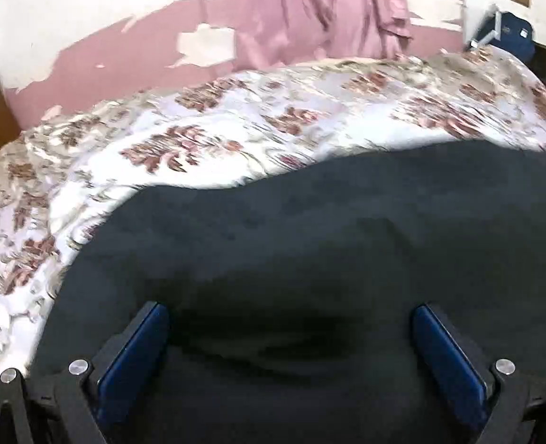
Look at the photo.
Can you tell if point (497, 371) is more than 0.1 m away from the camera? no
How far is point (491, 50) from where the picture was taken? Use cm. 76.3 cm
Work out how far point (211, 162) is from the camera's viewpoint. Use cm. 41.0 cm
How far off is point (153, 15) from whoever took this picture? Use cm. 82.3 cm
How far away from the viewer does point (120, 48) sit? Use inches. 34.3 in
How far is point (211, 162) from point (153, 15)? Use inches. 34.4 in
